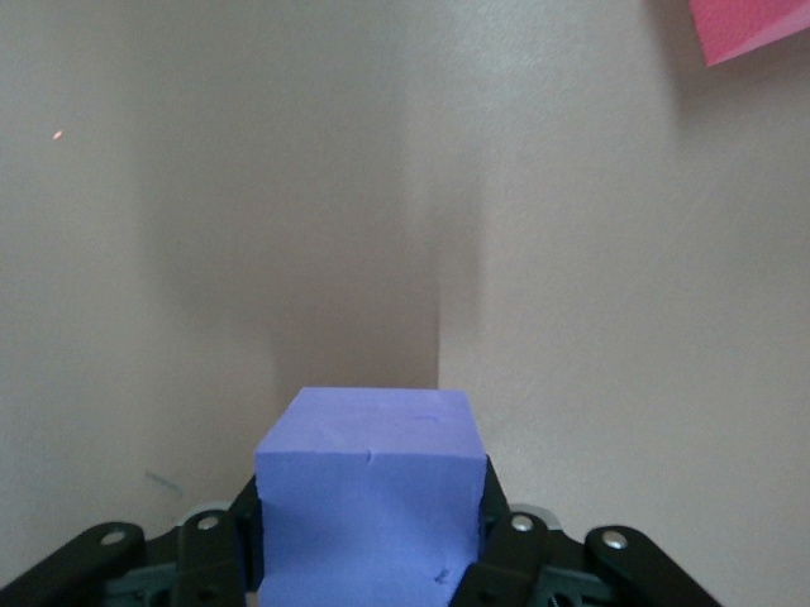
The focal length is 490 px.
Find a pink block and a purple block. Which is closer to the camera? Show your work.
Pink block: pixel (732, 28), depth ≈ 18.2 cm
Purple block: pixel (370, 473), depth ≈ 12.4 cm
Compare the depths: 12.4 < 18.2
Closer to the camera: purple block
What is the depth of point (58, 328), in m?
0.220
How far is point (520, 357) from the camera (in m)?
0.219
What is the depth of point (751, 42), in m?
0.183
